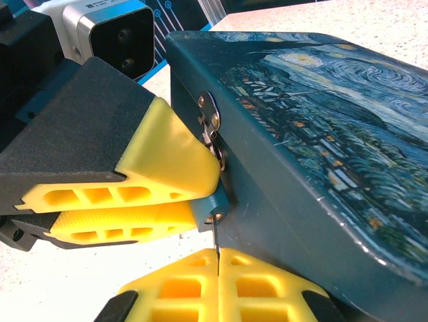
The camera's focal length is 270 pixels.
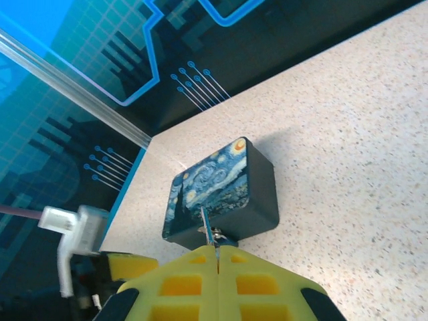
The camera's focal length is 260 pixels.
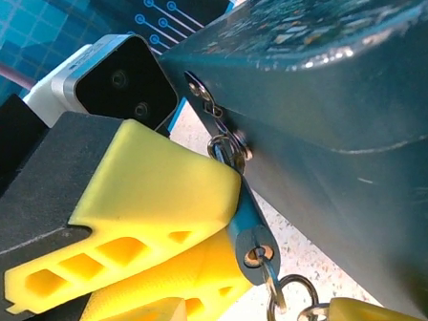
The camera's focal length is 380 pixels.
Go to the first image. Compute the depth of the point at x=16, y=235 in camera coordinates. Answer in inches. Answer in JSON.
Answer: {"answer_in": 4.5}
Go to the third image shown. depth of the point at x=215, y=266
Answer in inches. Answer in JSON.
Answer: {"answer_in": 4.1}
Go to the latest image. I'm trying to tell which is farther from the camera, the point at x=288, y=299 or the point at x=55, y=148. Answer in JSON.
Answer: {"answer": "point at x=288, y=299"}
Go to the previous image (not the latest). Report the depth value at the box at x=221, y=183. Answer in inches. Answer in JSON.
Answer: {"answer_in": 15.0}
